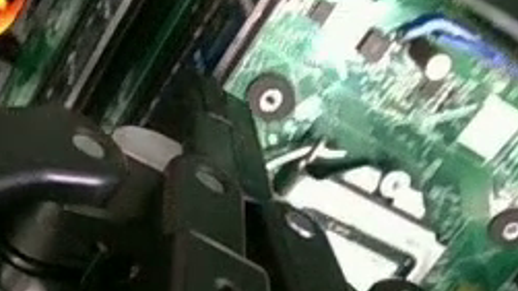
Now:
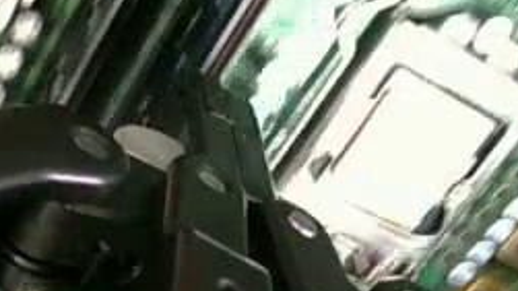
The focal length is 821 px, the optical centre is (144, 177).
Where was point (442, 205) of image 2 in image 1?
out of view
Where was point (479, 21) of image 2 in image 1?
[382, 171]
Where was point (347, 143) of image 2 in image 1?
hidden
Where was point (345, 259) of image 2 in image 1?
out of view
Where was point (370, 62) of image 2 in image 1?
hidden
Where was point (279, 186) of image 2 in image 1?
out of view
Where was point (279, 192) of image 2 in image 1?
out of view
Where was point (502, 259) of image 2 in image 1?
out of view
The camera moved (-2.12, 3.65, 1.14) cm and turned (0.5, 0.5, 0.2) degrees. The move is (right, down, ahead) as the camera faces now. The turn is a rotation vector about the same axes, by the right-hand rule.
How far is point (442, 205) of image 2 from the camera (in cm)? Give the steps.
Same point in image 1: out of view, so can't triangulate
Depth ≈ 20.6 cm
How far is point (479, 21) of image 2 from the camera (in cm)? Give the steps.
Same point in image 1: (382, 171)
Lens distortion: small
Corrected for the turn = (382, 171) rotated by (-0.5, -0.5, -0.2) degrees = (374, 177)
Parallax in y = 177 − 21 = 156 px
Pixels from centre = 177 − 177 = 0 px
Depth = (focal length × move down − pixels from centre × move ahead) ÷ parallax = (821 × 3.65 − 0 × 1.14) ÷ 156 = (2996.65 − 0) ÷ 156 = 2996.65 ÷ 156 = 19.2 cm
